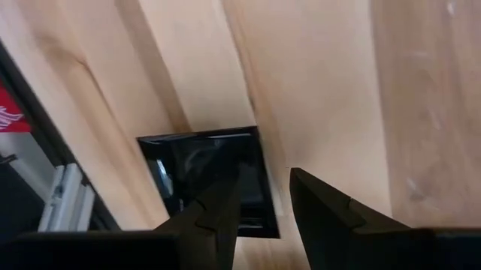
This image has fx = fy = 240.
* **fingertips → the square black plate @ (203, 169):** 0.03 m
